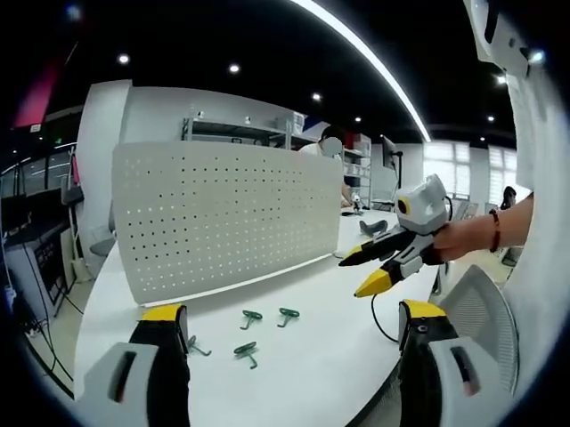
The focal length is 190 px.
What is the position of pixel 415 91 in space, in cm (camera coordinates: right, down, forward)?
(242.7, -245.5, 238.5)

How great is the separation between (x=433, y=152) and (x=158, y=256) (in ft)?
21.262

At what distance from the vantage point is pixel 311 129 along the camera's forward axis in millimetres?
3864

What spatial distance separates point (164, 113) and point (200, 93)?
674mm

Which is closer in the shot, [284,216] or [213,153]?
[213,153]

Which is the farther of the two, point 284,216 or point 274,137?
point 274,137

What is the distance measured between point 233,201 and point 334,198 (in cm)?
38.6

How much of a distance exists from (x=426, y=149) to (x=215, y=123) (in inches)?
228.19

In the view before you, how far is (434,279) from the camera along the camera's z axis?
463 millimetres

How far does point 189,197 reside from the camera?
36.4 cm

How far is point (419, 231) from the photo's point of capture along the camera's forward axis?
22.2cm

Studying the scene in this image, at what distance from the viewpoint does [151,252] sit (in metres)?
0.322

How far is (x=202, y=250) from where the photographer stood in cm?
40.2

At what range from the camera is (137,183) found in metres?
0.283

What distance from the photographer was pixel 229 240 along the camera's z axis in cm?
44.4

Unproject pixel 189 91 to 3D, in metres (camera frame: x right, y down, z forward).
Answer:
(-1.562, -1.972, 2.111)

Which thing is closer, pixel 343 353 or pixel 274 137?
pixel 343 353

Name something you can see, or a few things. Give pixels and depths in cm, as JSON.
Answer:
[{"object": "upright pegboard", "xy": [227, 218], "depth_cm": 43.2}, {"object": "white table", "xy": [303, 374], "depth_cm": 21.7}]
